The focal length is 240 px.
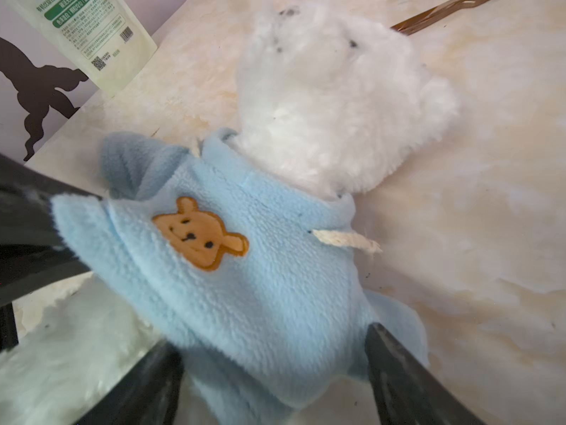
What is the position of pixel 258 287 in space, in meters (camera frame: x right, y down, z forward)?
(-0.009, 0.026, 0.089)

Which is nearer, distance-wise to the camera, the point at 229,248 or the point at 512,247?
the point at 229,248

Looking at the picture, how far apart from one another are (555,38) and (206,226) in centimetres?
28.8

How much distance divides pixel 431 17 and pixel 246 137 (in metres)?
0.246

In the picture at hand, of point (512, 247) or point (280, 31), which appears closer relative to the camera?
point (280, 31)

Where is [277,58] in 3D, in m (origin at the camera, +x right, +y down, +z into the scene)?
(-0.003, -0.069, 0.111)

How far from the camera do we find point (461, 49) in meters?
0.210

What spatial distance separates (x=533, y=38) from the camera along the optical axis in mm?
192

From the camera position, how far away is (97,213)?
0.243 feet

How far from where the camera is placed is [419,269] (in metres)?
0.152

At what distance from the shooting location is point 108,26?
1.252 feet

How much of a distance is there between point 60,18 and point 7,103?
22.8 centimetres

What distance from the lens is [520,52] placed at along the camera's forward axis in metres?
0.190

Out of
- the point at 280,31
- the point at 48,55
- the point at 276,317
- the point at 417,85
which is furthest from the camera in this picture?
the point at 48,55

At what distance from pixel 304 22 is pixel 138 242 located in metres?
0.113

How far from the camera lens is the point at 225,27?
39.2cm

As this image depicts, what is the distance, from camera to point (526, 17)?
0.664 ft

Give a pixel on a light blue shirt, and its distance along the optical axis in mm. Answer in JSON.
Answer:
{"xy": [238, 287], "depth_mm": 88}
